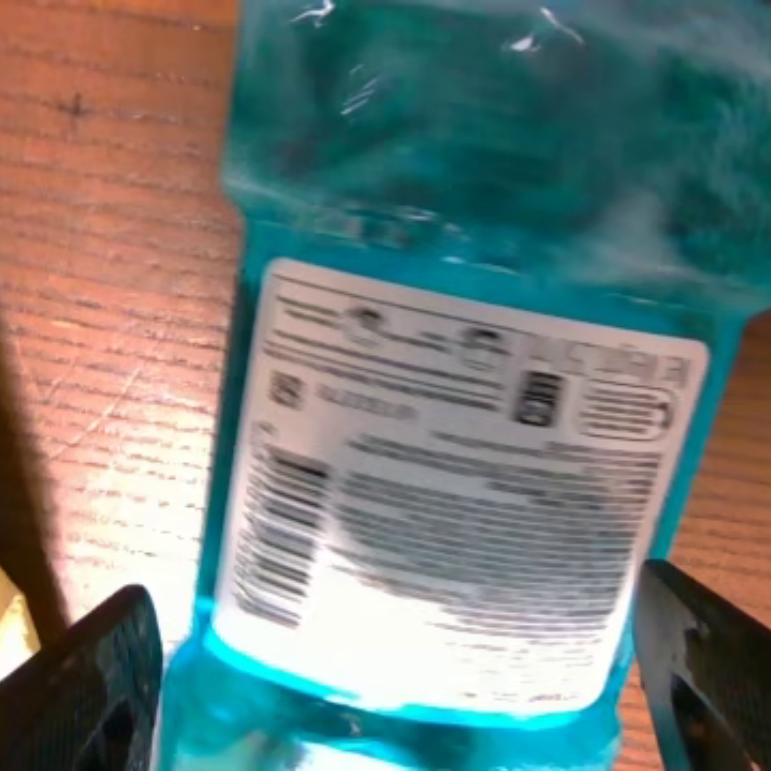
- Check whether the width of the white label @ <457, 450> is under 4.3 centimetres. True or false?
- False
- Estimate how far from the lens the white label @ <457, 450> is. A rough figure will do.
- I'd say 8 centimetres.
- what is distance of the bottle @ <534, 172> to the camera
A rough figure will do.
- Close to 8 centimetres.
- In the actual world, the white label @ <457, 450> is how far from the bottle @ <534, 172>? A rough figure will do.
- Looks like 3 centimetres.
